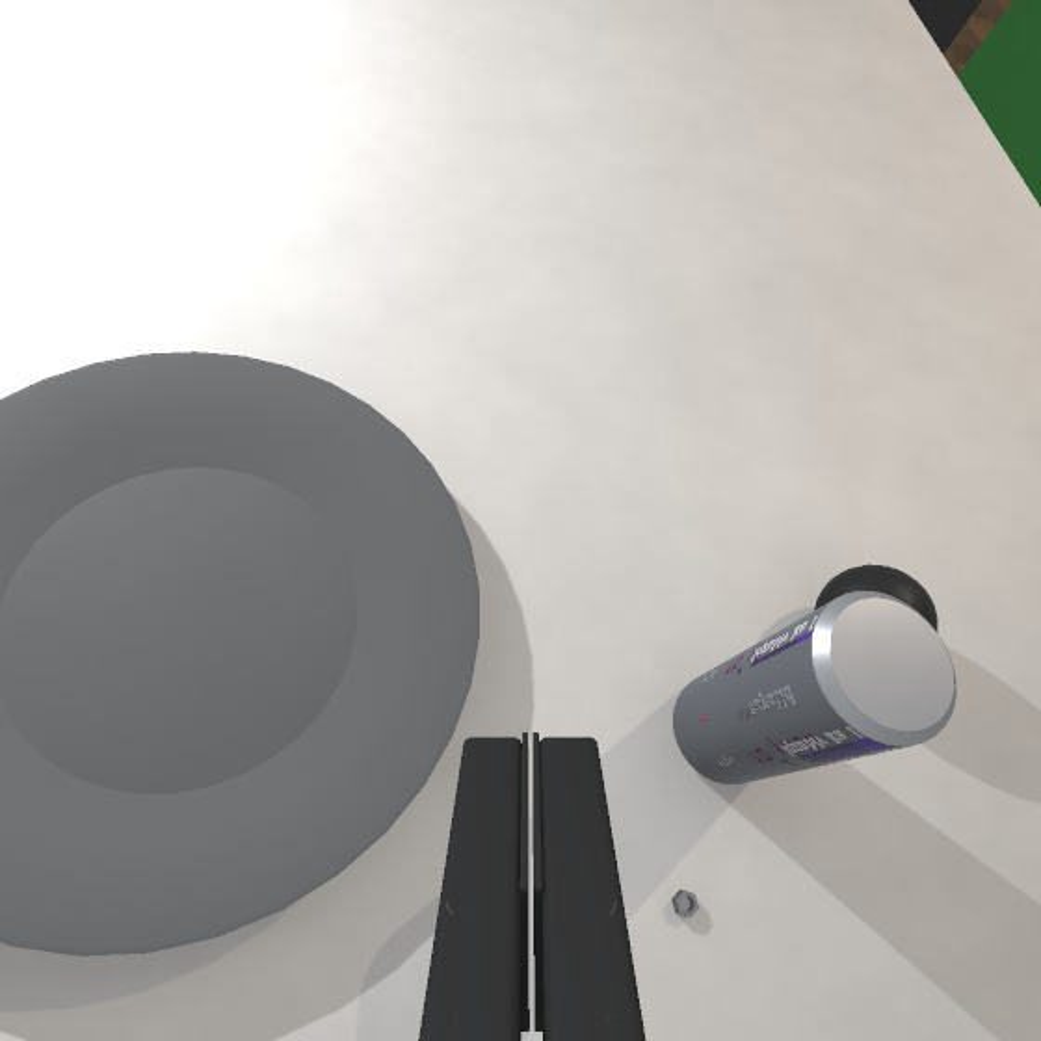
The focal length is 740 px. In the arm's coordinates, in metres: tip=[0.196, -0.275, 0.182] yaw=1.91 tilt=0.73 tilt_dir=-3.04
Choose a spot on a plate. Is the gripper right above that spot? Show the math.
Plate: pixel (212, 645)
Going straight down, the gripper lands at: (432, 835)
Error right in the picture ≈ -0.102 m
Error up in the picture ≈ 0.078 m
Picture right, in the arm's axes = (cos(yaw), sin(yaw)) = (cos(1.91), sin(1.91)) = (-0.333, 0.943)
Picture up, in the arm's axes = (-sin(yaw), cos(yaw)) = (-0.943, -0.333)
Move = error right × picture right + error up × picture up = -0.102 × (-0.333, 0.943) + 0.078 × (-0.943, -0.333) = (-0.040, -0.122) m
Goal = tip + move = (0.196, -0.275) + (-0.040, -0.122) = (0.156, -0.397) m
Length of the move = √((-0.040)² + (-0.122)²) = 0.128 m
Lined up (within 0.02 m)? 0.128 ≥ 0.02, so no
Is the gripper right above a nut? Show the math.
Nut: pixel (692, 904)
Going straight down, the gripper lands at: (432, 835)
Error right in the picture ≈ 0.116 m
Error up in the picture ≈ -0.027 m
Picture right, in the arm's axes = (cos(yaw), sin(yaw)) = (cos(1.91), sin(1.91)) = (-0.333, 0.943)
Picture up, in the arm's axes = (-sin(yaw), cos(yaw)) = (-0.943, -0.333)
Move = error right × picture right + error up × picture up = 0.116 × (-0.333, 0.943) + (-0.027) × (-0.943, -0.333) = (-0.013, 0.118) m
Goal = tip + move = (0.196, -0.275) + (-0.013, 0.118) = (0.183, -0.157) m
Length of the move = √((-0.013)² + 0.118²) = 0.119 m
Lined up (within 0.02 m)? 0.119 ≥ 0.02, so no
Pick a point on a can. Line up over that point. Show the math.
Can: pixel (818, 692)
Going straight down, the gripper lands at: (432, 835)
Error right in the picture ≈ 0.115 m
Error up in the picture ≈ 0.040 m
Picture right, in the arm's axes = (cos(yaw), sin(yaw)) = (cos(1.91), sin(1.91)) = (-0.333, 0.943)
Picture up, in the arm's axes = (-sin(yaw), cos(yaw)) = (-0.943, -0.333)
Move = error right × picture right + error up × picture up = 0.115 × (-0.333, 0.943) + 0.040 × (-0.943, -0.333) = (-0.076, 0.095) m
Goal = tip + move = (0.196, -0.275) + (-0.076, 0.095) = (0.120, -0.180) m
Length of the move = √((-0.076)² + 0.095²) = 0.122 m
Already lined up (within 0.02 m)? 0.122 ≥ 0.02, so no
